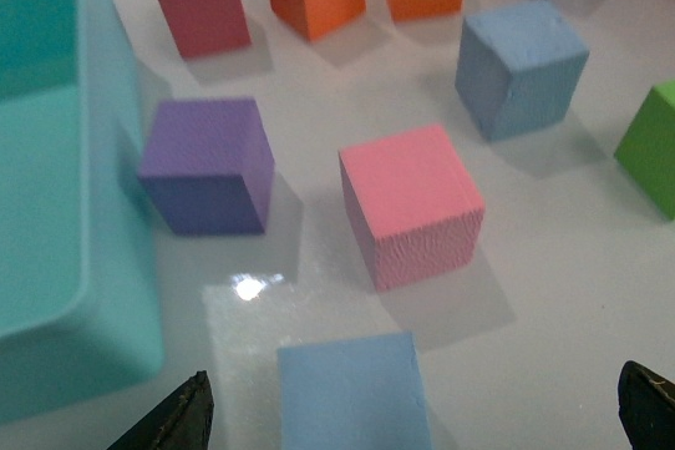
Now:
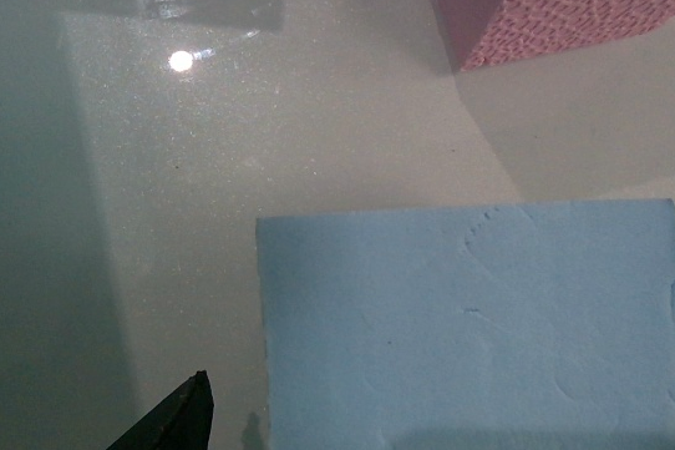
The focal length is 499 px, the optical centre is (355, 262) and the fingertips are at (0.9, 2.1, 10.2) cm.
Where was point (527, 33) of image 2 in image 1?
[398, 271]
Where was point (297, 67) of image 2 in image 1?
[304, 297]
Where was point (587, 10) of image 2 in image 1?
[421, 259]
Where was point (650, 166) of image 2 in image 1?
[481, 326]
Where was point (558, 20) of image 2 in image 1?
[411, 263]
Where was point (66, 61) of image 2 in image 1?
[204, 305]
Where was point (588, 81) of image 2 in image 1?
[444, 287]
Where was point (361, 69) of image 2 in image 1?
[333, 294]
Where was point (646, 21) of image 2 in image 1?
[458, 258]
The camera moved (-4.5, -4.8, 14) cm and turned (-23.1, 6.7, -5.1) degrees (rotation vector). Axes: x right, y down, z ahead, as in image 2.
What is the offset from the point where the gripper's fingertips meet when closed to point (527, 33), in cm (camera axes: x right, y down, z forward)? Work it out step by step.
In image 1: (398, 271)
Lens distortion: small
Corrected for the turn = (398, 271) rotated by (23.1, -6.7, 5.1) degrees = (348, 62)
Parallax in x = 348 - 527 = -179 px
Pixels from centre = 348 - 355 = -7 px
Depth = (focal length · move right - pixels from centre · move ahead) / parallax = (499 · (-4.5) - (-7) · 14) / (-179) = (-2245.5 - (-98)) / (-179) = -2147.5 / (-179) = 12.0 cm
Right of the camera = (x - centre x) · depth / focal length = (527 - 355) · 12.0 / 499 = 4.1 cm
Down from the camera = (y - centre y) · depth / focal length = (33 - 262) · 12.0 / 499 = -5.5 cm
Offset = (right, down, depth) - fingertips = (4.1, -5.5, 12.0) - (0.9, 2.1, 10.2) = (3.2, -7.6, 1.8) cm
Would the fingertips close on that exact spot? no
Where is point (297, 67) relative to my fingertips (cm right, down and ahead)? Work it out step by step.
In image 1: (304, 297)
Lens distortion: small
Corrected for the turn = (304, 297) rotated by (23.1, -6.7, 5.1) degrees = (245, 80)
Parallax in x = 245 - 297 = -52 px
Pixels from centre = 245 - 355 = -110 px
Depth = (focal length · move right - pixels from centre · move ahead) / parallax = (499 · (-4.5) - (-110) · 14) / (-52) = (-2245.5 - (-1540)) / (-52) = -705.5 / (-52) = 13.6 cm
Right of the camera = (x - centre x) · depth / focal length = (297 - 355) · 13.6 / 499 = -1.6 cm
Down from the camera = (y - centre y) · depth / focal length = (67 - 262) · 13.6 / 499 = -5.3 cm
Offset = (right, down, depth) - fingertips = (-1.6, -5.3, 13.6) - (0.9, 2.1, 10.2) = (-2.5, -7.4, 3.4) cm
Would the fingertips close on that exact spot? no
